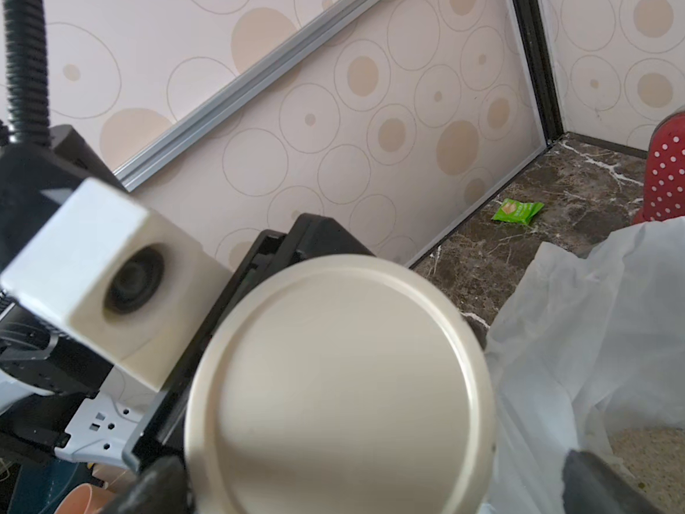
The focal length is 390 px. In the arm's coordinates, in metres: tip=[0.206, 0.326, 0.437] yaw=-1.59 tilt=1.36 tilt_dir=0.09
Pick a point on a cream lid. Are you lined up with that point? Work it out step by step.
Cream lid: pixel (337, 419)
Where the gripper would land, going straight down: (378, 476)
Offset right in the picture ≈ -0.006 m
Offset up in the picture ≈ 0.010 m
Picture right, in the arm's axes = (cos(yaw), sin(yaw)) = (cos(-1.59), sin(-1.59)) = (-0.019, -1.000)
Picture up, in the arm's axes = (-sin(yaw), cos(yaw)) = (1.000, -0.019)
Move = offset right · picture right + offset up · picture up = -0.006 · (-0.019, -1.000) + 0.010 · (1.000, -0.019) = (0.010, 0.006) m
Target = tip + move = (0.206, 0.326) + (0.010, 0.006) = (0.216, 0.332) m
Distance to move = √(0.010² + 0.006²) = 0.012 m
Lined up (within 0.02 m)? 0.012 < 0.02, so yes
